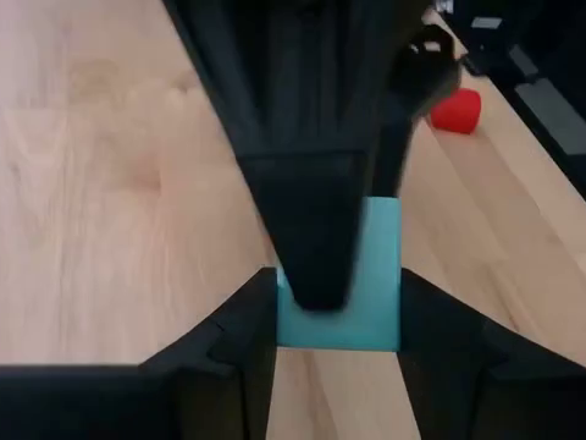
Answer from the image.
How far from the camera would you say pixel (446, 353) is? 70 mm
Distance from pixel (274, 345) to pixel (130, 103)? 206 mm
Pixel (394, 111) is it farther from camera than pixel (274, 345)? yes
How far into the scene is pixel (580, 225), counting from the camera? 256 mm
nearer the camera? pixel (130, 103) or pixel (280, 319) pixel (280, 319)
